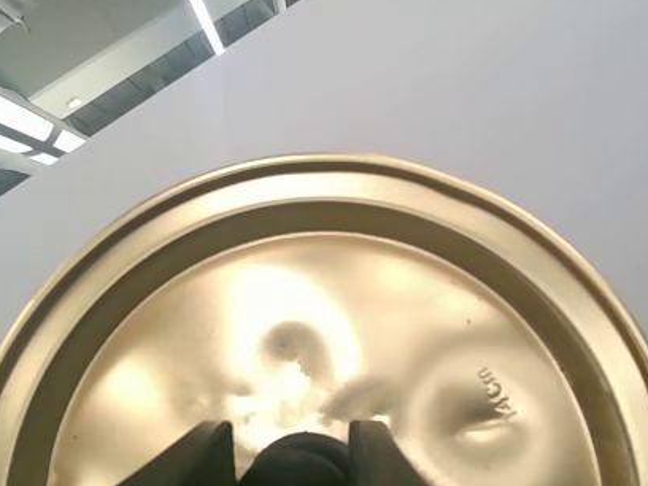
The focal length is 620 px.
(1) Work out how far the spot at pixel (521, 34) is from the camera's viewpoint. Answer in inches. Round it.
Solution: That's 15 inches.
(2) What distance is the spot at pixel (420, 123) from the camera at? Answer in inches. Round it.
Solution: Roughly 14 inches.
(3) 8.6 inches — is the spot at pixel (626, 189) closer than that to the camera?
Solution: No.
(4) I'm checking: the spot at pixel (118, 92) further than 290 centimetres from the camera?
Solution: No.
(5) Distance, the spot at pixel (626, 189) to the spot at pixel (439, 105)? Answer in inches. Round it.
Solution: 5 inches or so.
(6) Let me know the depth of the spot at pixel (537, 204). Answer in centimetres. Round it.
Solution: Roughly 34 centimetres from the viewpoint.
